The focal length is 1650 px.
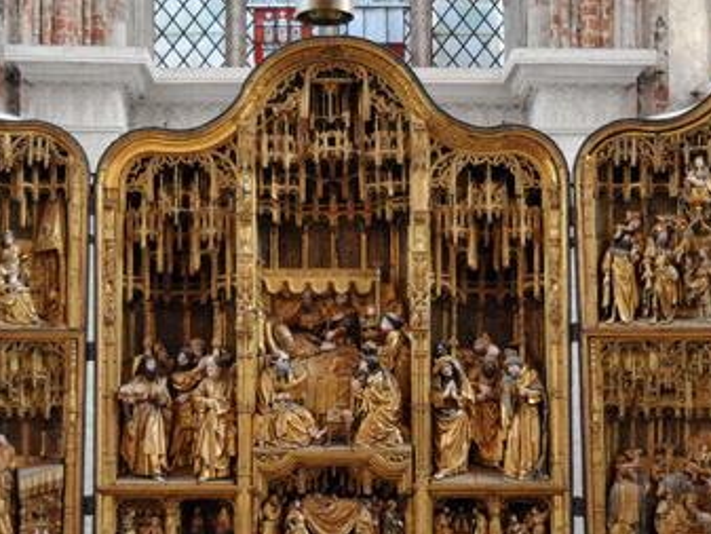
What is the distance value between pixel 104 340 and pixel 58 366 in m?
0.45

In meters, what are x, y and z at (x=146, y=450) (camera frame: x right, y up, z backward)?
(-1.75, -1.53, -13.75)

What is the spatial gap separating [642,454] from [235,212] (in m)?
3.99

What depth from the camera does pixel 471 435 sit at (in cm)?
1404

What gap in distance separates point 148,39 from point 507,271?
20.1ft

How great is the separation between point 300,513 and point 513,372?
217 centimetres

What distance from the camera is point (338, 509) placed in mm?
14077

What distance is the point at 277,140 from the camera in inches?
560

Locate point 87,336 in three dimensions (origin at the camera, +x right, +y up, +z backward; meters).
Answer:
(-2.32, -0.60, -14.24)

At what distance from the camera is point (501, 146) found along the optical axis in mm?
14194

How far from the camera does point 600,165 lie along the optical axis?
1400cm

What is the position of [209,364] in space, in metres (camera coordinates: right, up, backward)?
(-1.24, -0.83, -14.06)

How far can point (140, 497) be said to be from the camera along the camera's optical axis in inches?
542

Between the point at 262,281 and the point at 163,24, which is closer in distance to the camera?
the point at 262,281

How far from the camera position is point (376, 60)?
14205mm

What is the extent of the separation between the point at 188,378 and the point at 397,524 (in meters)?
2.16

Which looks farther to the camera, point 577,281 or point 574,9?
point 574,9

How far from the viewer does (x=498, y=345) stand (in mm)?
14651

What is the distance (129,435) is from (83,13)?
222 inches

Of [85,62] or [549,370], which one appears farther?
[85,62]

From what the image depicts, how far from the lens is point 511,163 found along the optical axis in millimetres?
14206
